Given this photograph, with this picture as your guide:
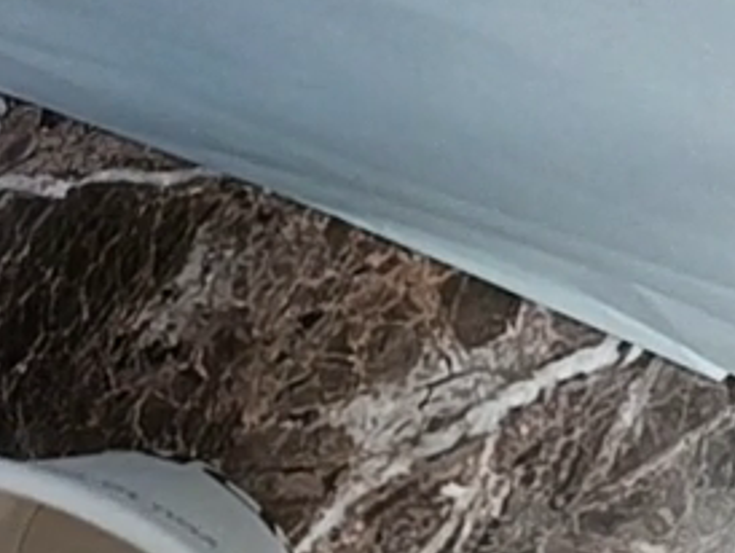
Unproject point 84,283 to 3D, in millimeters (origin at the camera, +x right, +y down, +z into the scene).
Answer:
(-61, 1, 192)

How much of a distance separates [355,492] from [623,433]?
0.195 ft

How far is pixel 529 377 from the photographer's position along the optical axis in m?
0.193

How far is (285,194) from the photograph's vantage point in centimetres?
19.2

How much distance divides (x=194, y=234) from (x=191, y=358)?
2.6cm

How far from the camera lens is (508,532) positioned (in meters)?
0.191

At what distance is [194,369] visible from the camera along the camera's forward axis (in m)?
0.192

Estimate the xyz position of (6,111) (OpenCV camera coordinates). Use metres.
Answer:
(-0.081, -0.037, 0.194)

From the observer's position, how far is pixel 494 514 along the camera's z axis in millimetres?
192

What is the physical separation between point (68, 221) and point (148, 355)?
0.034 metres

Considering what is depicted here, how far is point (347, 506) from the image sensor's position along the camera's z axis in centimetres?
19.1

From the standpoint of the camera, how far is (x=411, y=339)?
193 millimetres

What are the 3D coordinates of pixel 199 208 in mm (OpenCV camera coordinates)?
(-36, -15, 194)

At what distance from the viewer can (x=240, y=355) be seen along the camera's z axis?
0.630ft

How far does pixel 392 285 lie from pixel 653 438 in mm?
66

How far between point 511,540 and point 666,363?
0.051 meters

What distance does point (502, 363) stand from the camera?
193mm
